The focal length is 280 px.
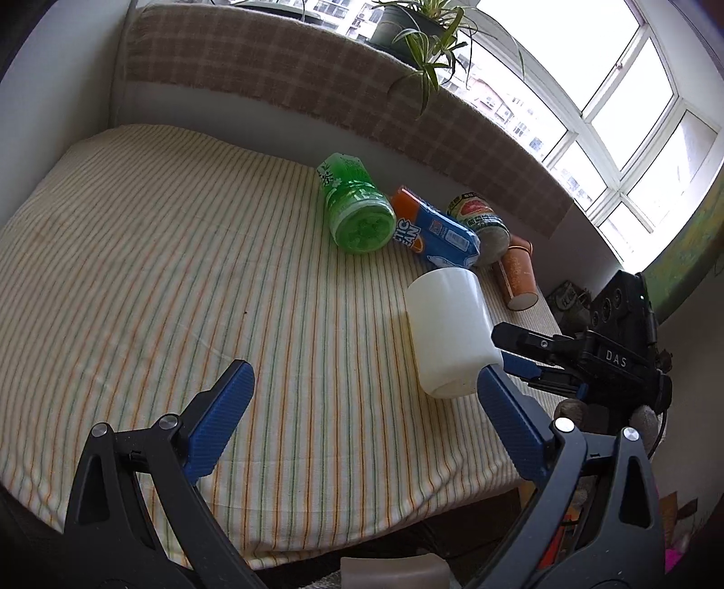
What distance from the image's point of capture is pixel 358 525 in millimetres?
129

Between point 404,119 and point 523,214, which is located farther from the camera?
point 523,214

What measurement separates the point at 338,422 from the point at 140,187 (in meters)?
0.280

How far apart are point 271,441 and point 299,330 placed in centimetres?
8.5

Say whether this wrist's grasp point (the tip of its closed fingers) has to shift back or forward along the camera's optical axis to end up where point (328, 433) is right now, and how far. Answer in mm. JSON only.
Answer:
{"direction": "forward", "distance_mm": 33}

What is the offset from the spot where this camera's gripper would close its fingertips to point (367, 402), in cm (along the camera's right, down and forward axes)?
(0.3, 5.0, 6.1)

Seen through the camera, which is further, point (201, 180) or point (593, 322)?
point (201, 180)

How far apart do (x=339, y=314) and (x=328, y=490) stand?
13.9 cm

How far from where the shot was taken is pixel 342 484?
144mm

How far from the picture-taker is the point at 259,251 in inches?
9.06

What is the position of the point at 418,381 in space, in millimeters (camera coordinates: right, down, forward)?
(47, 81, 226)

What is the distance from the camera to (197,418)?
66 mm

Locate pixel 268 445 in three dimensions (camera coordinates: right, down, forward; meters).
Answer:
(-0.057, 0.095, 0.141)

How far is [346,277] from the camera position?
262 mm

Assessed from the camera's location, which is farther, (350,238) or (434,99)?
(434,99)

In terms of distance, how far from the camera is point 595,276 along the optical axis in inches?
28.99

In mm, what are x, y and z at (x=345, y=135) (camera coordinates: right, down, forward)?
(-26, -227, 377)

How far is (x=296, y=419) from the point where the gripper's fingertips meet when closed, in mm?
72

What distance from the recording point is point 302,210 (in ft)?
0.960

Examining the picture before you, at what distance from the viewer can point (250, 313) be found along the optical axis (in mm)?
191

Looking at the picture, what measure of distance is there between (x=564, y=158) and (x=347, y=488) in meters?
1.747

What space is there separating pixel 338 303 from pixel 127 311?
170mm

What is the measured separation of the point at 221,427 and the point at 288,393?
96 millimetres

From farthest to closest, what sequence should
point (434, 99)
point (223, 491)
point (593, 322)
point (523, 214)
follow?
point (523, 214) > point (434, 99) > point (593, 322) > point (223, 491)

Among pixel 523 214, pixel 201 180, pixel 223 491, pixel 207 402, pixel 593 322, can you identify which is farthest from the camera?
pixel 523 214

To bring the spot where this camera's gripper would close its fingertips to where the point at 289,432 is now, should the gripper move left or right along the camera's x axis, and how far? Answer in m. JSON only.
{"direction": "left", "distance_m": 0.046}

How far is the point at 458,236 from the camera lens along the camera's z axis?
30.7 centimetres
